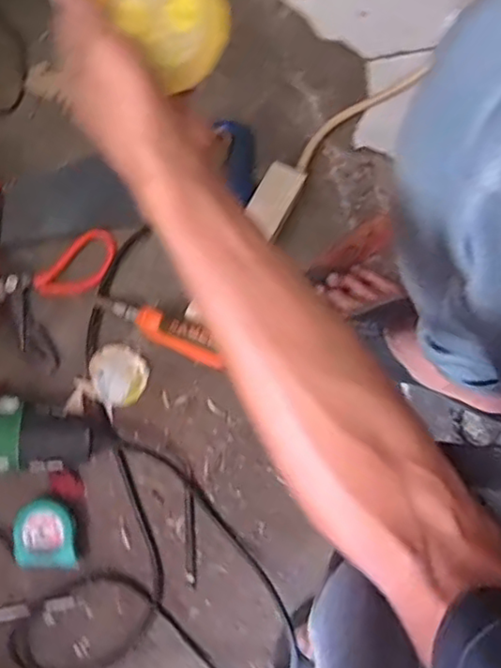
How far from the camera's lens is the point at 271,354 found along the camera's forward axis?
33.0 centimetres

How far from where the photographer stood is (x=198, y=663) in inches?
23.56

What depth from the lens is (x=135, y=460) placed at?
0.625 meters

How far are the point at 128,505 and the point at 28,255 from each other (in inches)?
11.06

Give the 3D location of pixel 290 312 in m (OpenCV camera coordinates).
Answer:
(0.017, -0.014, 0.334)

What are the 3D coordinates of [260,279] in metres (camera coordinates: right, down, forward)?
(0.002, -0.031, 0.332)

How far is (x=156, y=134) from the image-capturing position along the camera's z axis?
12.50 inches

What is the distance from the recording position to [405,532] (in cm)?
32.9

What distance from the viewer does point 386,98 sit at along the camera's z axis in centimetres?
74.1

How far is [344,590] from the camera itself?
0.364 meters

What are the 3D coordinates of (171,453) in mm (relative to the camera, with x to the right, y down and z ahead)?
(-86, 116, 627)

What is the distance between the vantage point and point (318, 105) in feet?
2.429

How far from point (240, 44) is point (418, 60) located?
0.709ft

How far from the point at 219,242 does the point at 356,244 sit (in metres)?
0.417

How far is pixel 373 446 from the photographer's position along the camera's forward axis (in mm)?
332
